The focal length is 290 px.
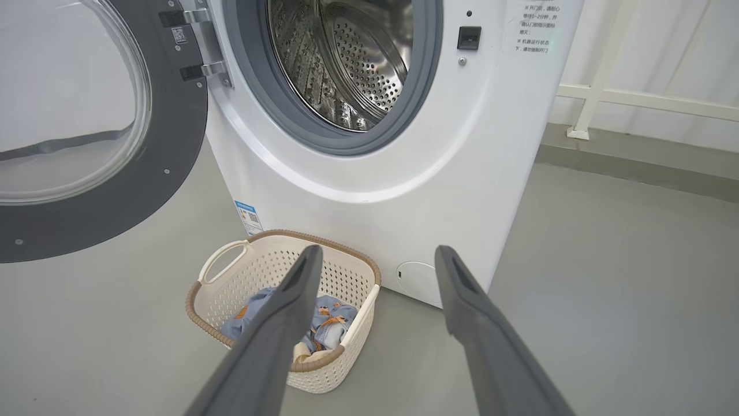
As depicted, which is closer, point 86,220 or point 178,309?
point 86,220

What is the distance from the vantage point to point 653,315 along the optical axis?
1.662ft

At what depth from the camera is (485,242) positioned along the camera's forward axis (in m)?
0.39

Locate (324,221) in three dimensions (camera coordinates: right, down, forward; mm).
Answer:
(-79, 27, 540)

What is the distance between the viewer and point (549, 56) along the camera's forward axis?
250 millimetres

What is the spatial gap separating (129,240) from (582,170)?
54.02 inches

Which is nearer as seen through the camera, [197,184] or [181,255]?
[181,255]

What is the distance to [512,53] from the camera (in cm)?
26.3

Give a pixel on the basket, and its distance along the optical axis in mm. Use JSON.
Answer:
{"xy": [271, 240], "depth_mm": 558}

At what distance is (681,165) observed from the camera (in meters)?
0.81

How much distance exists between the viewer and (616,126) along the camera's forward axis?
1.00 meters

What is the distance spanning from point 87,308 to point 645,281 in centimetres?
116.7

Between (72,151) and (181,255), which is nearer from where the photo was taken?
(72,151)

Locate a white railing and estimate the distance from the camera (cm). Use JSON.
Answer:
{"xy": [634, 97], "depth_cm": 83.3}

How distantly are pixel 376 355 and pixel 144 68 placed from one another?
0.54 meters

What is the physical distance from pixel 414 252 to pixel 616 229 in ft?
1.94

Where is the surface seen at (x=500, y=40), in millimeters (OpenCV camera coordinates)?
(127, -156, 269)

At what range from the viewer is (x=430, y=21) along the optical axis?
0.29 meters

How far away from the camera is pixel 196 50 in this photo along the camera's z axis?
1.399 feet
